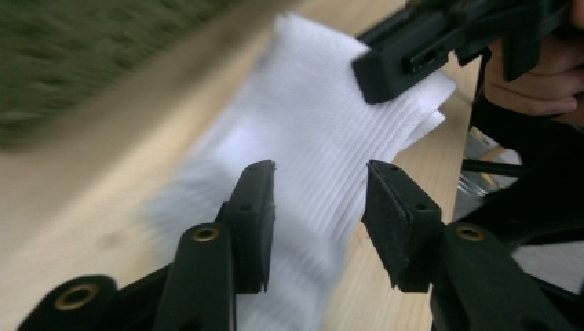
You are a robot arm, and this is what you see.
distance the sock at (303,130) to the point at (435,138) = 136 mm
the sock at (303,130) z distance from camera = 144 mm
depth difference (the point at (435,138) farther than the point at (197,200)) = 99 mm
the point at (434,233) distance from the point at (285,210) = 79 mm
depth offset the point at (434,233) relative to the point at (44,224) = -35 mm
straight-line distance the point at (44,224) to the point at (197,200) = 53 mm
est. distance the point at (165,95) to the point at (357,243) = 123 mm
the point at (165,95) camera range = 145 mm
